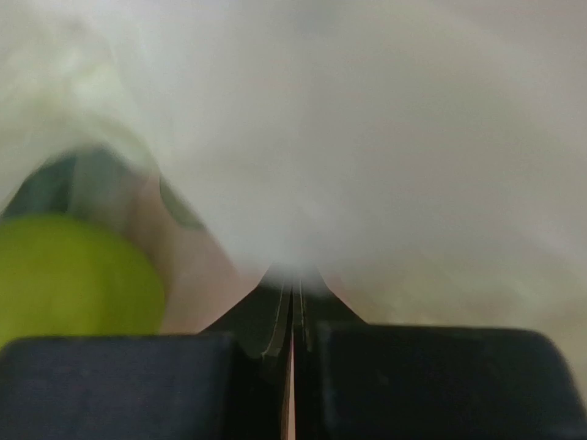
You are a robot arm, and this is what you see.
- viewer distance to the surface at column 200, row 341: 1.3 in.
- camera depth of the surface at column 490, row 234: 6.7 in.
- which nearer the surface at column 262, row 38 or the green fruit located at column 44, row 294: The green fruit located at column 44, row 294.
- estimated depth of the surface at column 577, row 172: 6.6 in.
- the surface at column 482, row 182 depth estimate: 6.7 in.
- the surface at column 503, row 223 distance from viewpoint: 6.7 in.
